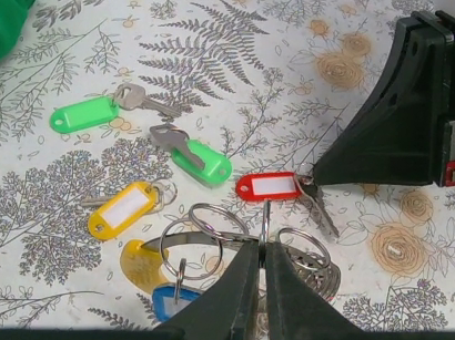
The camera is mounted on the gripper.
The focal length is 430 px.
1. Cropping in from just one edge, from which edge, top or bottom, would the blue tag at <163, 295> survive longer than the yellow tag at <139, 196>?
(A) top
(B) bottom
(A) top
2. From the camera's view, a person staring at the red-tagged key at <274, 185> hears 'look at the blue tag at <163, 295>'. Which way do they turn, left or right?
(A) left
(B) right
(A) left
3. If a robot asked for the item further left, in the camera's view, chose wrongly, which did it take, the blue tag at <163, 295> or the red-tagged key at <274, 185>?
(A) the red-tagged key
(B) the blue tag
(A) the red-tagged key
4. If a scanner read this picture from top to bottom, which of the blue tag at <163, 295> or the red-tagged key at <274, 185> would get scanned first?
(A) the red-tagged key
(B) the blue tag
(A) the red-tagged key
